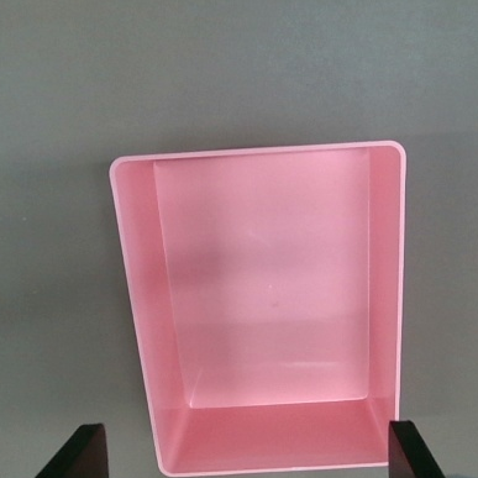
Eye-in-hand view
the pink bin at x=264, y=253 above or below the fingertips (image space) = Above
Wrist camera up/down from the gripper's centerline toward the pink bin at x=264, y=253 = Up
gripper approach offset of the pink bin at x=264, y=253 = 35.5 centimetres
